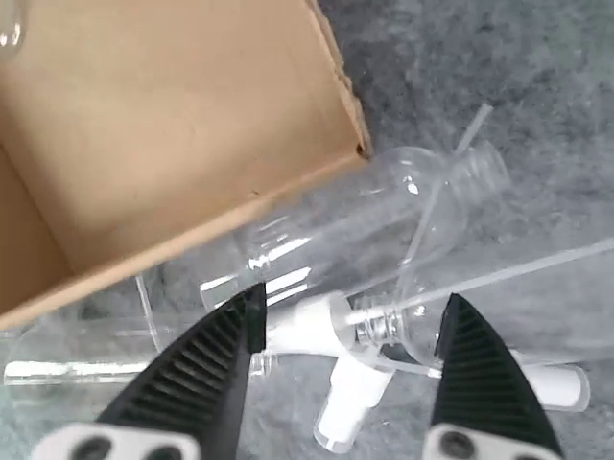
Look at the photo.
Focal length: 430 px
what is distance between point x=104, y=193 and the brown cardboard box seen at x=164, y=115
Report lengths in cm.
5.1
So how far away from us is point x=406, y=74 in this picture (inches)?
6.4
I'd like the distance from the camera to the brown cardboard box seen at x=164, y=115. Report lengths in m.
0.198
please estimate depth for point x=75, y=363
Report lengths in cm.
22.9
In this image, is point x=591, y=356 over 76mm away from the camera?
yes
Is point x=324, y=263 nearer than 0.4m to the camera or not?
yes
